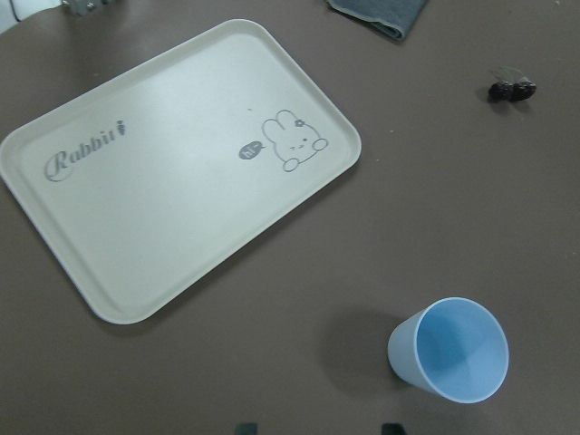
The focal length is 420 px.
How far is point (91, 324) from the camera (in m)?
0.358
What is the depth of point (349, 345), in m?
0.387
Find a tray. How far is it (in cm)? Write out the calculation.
Location: (163, 198)
Edges: (49, 248), (296, 64)
Size in pixels = √((296 − 49)² + (248 − 64)²) = 308 px
Actual size ≈ 31.4 cm
Depth = focal length × actual size ÷ size in pixels = 420 × 31.4 ÷ 308 = 42.8 cm
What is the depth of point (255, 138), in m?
0.443
